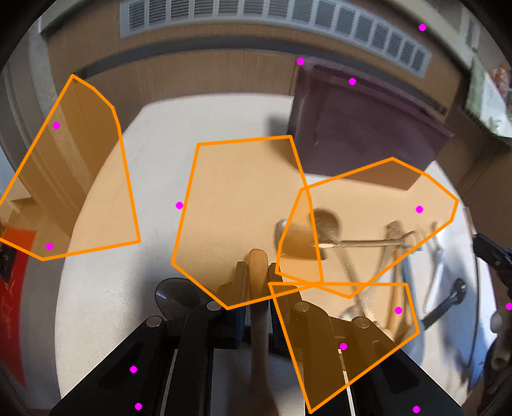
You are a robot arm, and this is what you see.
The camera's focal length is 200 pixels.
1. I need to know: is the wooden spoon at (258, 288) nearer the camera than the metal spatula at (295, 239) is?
yes
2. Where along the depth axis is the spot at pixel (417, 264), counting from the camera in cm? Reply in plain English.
Estimated at 14.7 centimeters.
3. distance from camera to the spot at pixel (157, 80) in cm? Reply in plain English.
I'd say 25.4 centimeters.
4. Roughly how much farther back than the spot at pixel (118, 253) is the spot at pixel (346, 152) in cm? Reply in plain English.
Around 4.2 centimeters deeper.
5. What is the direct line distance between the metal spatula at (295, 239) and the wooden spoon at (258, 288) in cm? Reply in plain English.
I'd say 5.6 centimeters.
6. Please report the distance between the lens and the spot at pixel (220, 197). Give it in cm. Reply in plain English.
That's 17.0 centimeters.
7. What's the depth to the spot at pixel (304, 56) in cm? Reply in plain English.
Roughly 24.8 centimeters from the viewpoint.
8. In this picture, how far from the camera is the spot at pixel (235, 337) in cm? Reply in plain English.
Estimated at 6.5 centimeters.
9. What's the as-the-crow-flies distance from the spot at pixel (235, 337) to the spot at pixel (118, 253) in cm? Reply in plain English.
~12.2 centimeters
